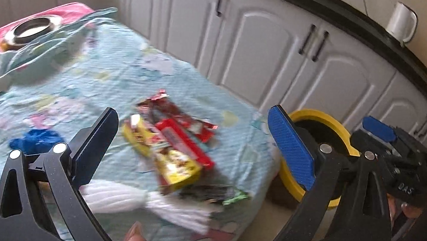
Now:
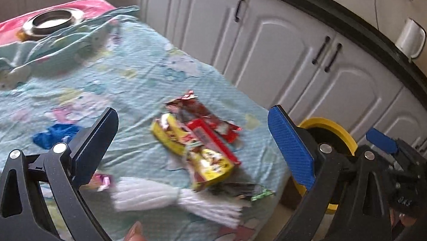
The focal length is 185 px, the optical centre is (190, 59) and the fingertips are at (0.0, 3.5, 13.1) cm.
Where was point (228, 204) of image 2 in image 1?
[196, 209]
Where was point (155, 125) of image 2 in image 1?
[125, 127]
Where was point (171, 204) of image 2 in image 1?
[139, 207]
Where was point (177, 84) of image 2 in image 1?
[151, 84]
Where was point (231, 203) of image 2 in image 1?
[199, 207]
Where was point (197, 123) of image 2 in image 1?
[167, 123]
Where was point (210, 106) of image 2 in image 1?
[184, 105]
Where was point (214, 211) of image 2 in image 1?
[181, 216]
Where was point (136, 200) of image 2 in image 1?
[102, 203]
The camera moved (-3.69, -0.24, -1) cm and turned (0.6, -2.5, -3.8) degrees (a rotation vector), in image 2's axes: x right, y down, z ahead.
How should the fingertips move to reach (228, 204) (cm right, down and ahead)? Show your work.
Match in image 1: (196, 209)
Lens distortion: too large to triangulate
Estimated depth ≈ 14.5 cm
Right of the camera ≈ 3.9 cm
Down from the camera ≈ 15.1 cm
Offset = (right, down, depth) - fingertips = (3.9, 15.1, 14.5) - (0.0, 3.5, 13.1) = (3.9, 11.6, 1.4) cm
Would the fingertips close on that exact spot? no
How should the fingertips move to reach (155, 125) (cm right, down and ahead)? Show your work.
Match in image 1: (125, 127)
Lens distortion: too large to triangulate
Estimated depth ≈ 24.3 cm
Right of the camera ≈ -5.0 cm
Down from the camera ≈ 9.1 cm
Offset = (right, down, depth) - fingertips = (-5.0, 9.1, 24.3) - (0.0, 3.5, 13.1) = (-5.0, 5.6, 11.2) cm
Would the fingertips close on that exact spot? no
